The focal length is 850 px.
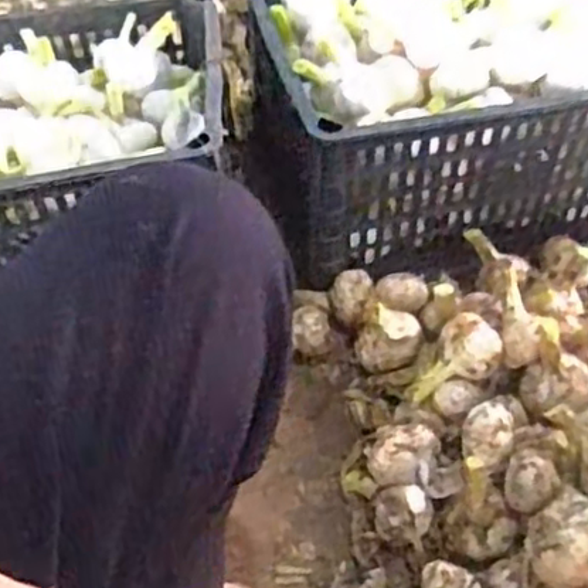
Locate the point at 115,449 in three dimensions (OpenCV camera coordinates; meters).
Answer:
(-0.081, 0.071, 0.384)

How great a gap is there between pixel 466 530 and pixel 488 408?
101 mm

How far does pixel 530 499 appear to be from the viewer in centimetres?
67.1

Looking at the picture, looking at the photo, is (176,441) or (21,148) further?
(21,148)

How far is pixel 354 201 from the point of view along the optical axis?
2.679 feet

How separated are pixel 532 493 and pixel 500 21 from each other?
0.493 metres

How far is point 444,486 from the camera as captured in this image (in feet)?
2.352

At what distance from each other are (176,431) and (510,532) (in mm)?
400

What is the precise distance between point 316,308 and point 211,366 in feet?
1.508

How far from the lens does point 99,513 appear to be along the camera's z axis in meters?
0.383

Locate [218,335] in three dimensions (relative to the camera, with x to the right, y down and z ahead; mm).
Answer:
(-34, 19, 392)

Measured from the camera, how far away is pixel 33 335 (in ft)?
1.271

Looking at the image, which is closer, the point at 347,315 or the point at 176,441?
the point at 176,441

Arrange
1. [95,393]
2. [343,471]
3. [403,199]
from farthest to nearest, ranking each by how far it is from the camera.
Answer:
[403,199], [343,471], [95,393]

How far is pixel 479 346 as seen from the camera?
2.425 feet

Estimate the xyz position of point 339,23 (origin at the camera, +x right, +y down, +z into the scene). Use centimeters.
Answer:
(4.6, -27.1, 86.6)

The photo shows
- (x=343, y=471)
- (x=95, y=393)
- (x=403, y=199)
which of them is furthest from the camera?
(x=403, y=199)

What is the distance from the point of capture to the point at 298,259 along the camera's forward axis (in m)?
0.860

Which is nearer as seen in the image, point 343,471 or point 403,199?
point 343,471

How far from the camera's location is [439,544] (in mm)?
693

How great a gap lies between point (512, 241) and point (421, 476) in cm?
34.2

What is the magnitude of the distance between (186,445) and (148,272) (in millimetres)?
82

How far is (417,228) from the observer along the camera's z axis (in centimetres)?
87.8
